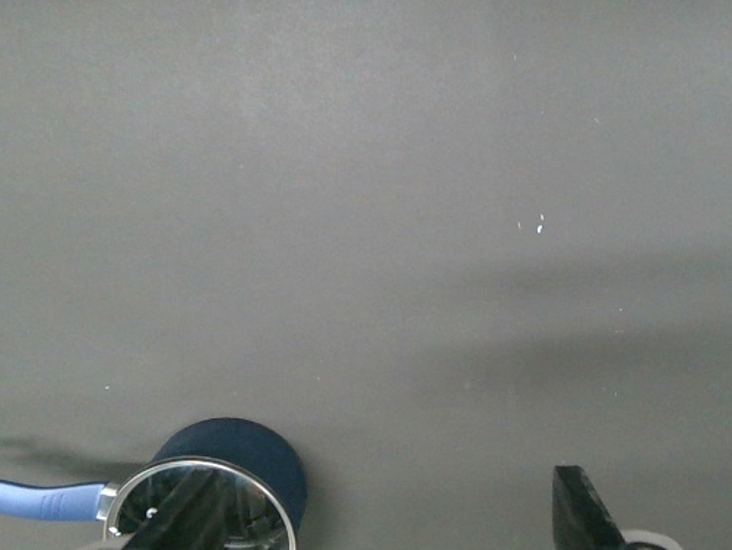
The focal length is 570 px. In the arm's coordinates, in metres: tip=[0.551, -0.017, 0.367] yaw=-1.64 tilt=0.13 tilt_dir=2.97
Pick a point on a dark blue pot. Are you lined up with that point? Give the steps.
Dark blue pot: at (253, 445)
Spot straight below the gripper: (419, 270)
Error right in the picture ~ -0.162 m
Error up in the picture ~ -0.165 m
Picture right, in the arm's axes = (cos(yaw), sin(yaw)) = (cos(-1.64), sin(-1.64)) = (-0.069, -0.998)
Picture up, in the arm's axes = (-sin(yaw), cos(yaw)) = (0.998, -0.069)
Move = error right * picture right + error up * picture up = -0.162 * (-0.069, -0.998) + (-0.165) * (0.998, -0.069) = (-0.153, 0.173) m
Target = tip + move = (0.551, -0.017) + (-0.153, 0.173) = (0.398, 0.156) m
Length of the move = sqrt((-0.153)**2 + 0.173**2) = 0.231 m
Lined up (within 0.02 m)? 0.231 >= 0.02, so no
